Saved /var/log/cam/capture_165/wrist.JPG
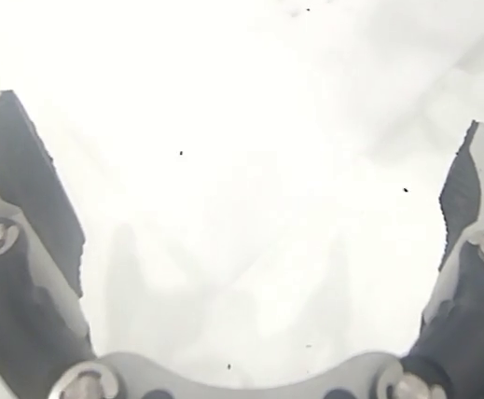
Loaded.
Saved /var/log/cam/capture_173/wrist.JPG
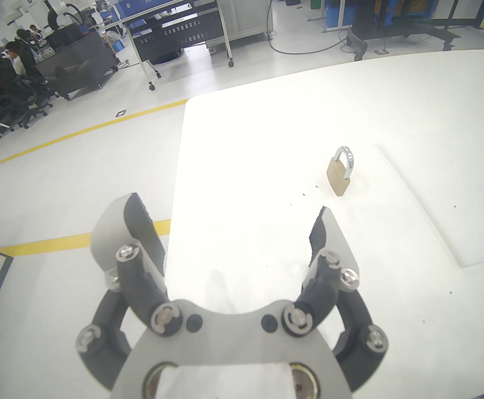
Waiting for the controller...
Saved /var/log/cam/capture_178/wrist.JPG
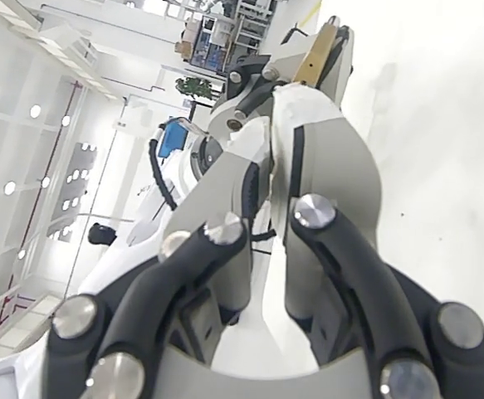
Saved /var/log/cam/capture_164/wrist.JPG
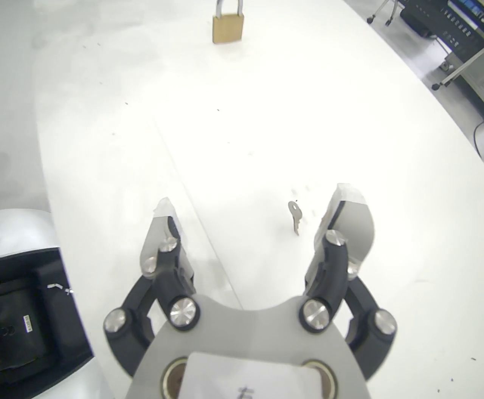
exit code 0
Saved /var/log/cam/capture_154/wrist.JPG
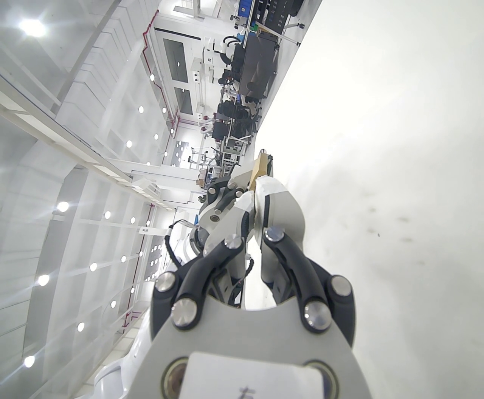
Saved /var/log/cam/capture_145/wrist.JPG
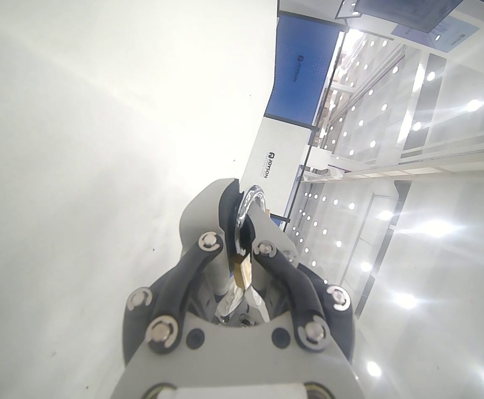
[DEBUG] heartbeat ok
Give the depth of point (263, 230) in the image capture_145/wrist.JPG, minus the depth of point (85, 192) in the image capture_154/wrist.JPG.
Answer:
-3408 millimeters
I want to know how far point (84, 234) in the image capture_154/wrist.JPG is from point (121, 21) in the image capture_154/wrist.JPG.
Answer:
roughly 4447 millimeters
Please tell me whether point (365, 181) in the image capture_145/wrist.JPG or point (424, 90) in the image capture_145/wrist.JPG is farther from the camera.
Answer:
point (365, 181) in the image capture_145/wrist.JPG
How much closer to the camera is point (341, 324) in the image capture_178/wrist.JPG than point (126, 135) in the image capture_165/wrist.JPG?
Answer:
168 millimeters
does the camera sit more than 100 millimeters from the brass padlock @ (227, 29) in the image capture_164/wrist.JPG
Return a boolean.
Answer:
true
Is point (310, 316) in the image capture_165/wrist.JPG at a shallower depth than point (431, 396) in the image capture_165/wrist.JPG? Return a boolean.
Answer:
false
